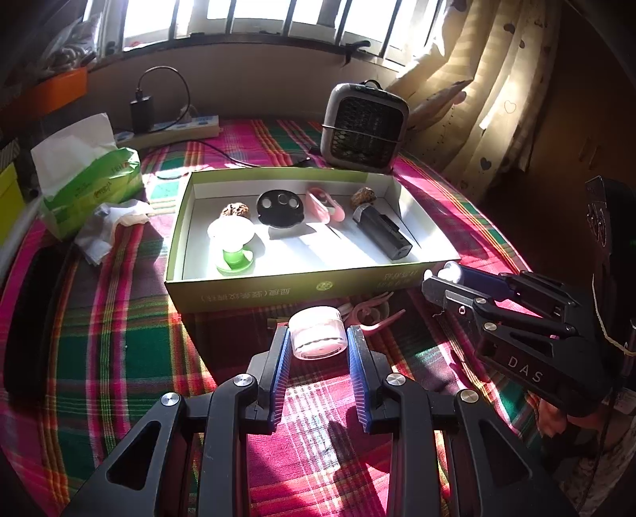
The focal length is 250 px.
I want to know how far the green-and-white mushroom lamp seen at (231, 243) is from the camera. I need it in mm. 171
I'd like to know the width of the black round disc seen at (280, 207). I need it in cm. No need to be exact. 5
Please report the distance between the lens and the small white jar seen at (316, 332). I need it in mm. 109
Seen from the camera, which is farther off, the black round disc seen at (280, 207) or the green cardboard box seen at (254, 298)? black round disc
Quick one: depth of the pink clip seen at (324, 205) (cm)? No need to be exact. 25
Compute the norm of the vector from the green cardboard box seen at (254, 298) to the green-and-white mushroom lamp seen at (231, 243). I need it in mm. 46
